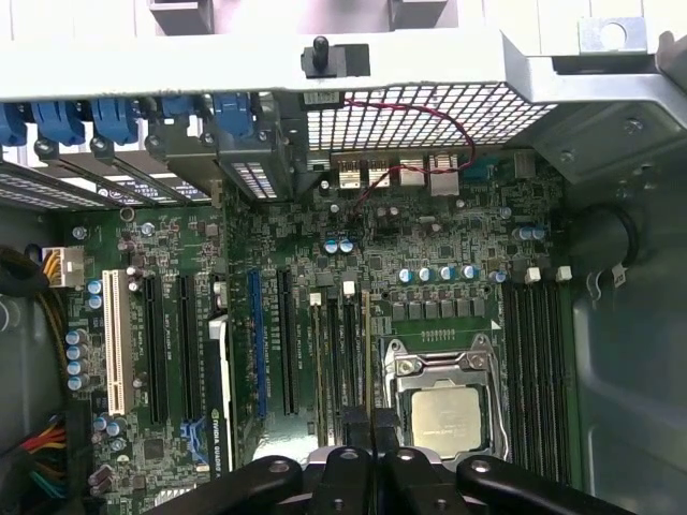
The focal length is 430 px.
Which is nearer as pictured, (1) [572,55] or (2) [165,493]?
(1) [572,55]

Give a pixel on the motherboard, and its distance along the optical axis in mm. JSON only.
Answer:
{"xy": [429, 258], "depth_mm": 274}

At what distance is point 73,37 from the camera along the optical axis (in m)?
0.284

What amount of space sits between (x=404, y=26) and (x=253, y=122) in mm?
175

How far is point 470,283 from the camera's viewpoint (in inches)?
10.83

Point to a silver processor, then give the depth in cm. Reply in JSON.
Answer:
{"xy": [447, 417], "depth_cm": 26.5}

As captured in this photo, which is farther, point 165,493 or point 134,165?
point 165,493

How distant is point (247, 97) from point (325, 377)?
0.177 m

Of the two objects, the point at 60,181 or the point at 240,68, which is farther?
the point at 60,181

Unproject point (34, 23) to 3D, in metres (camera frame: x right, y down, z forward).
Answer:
(-0.206, -0.162, 0.282)

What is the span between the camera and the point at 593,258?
25.8 centimetres

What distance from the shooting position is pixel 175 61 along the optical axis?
11.9 centimetres

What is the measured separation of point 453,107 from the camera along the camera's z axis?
0.181 metres

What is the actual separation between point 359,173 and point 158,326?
15.4 cm

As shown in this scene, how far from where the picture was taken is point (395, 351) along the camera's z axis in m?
0.270

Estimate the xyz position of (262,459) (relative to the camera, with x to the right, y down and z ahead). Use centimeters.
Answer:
(-2.0, 4.9, 10.6)

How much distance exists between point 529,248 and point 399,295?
0.092m

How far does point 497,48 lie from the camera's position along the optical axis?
12.4 cm

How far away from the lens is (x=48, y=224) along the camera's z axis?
25.6 cm
